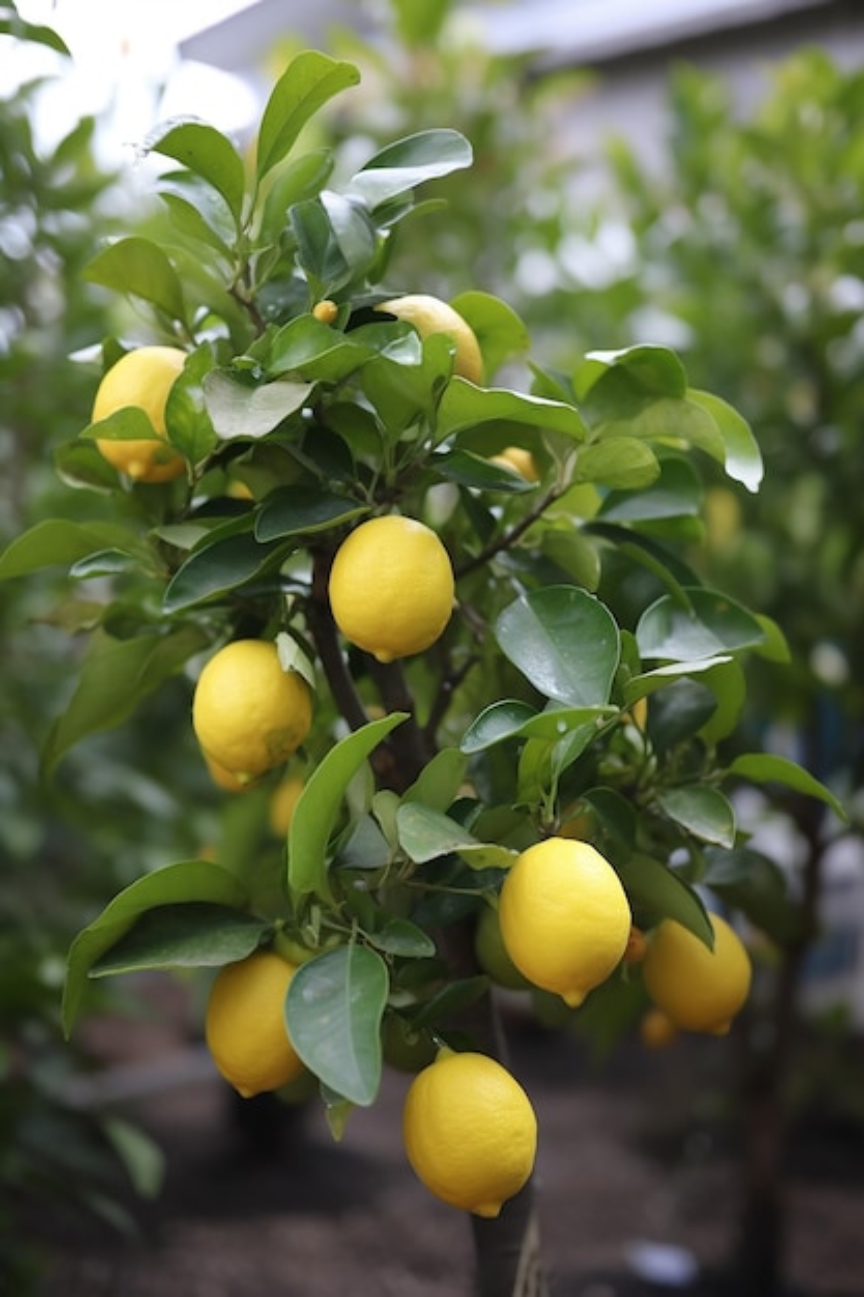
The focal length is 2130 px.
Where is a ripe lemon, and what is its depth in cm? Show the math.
Pixel: (469, 1132)
Edge pixels: (446, 1049), (492, 1215)
Size in the image = √((492 - 446)² + (1215 - 1049)²) = 172 px
Physical size ≈ 8.1 cm
Depth = focal length × physical size / size in the image = 2130 × 8.1 / 172 = 100.3 cm
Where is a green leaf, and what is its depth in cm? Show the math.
Pixel: (328, 806)
Edge pixels: (291, 891), (392, 713)
Size in the image = √((392 - 291)² + (891 - 713)²) = 205 px
Physical size ≈ 9.6 cm
Depth = focal length × physical size / size in the image = 2130 × 9.6 / 205 = 99.7 cm
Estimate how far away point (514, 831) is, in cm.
106.5
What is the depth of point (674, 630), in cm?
112.7
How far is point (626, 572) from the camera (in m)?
1.19
